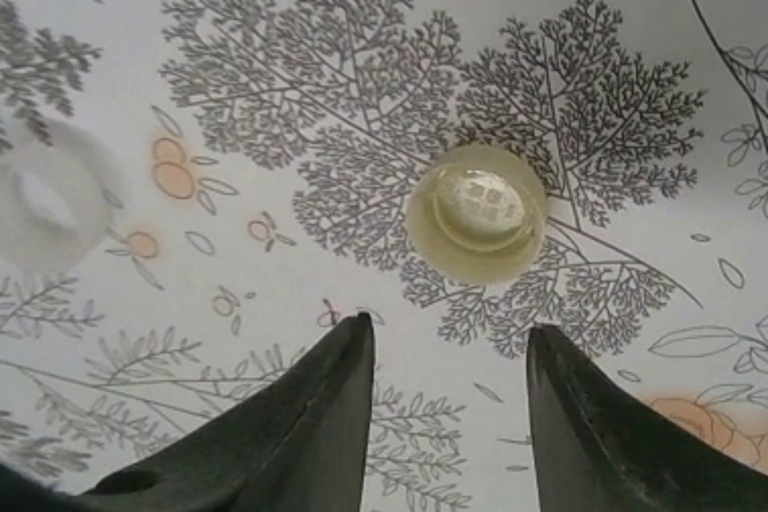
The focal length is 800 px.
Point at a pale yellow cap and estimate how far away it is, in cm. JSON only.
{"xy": [478, 210], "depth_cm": 17.7}
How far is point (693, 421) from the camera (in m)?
0.199
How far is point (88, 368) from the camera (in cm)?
24.1
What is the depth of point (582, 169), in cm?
17.4
